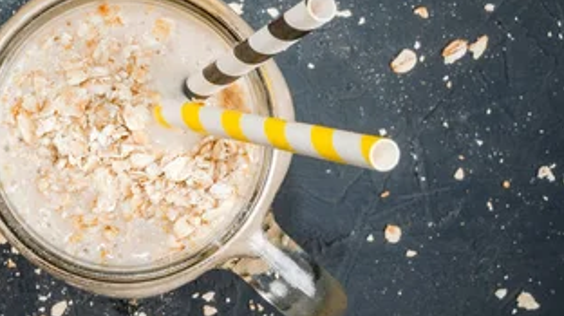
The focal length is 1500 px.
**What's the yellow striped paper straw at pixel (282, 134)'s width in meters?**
0.006 meters

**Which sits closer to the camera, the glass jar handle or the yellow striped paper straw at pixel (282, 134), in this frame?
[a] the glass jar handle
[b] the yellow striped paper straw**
b

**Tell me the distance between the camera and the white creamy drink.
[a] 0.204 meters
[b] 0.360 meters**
b

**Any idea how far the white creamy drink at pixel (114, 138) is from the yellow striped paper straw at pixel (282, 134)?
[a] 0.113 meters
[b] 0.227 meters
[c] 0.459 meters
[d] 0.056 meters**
d

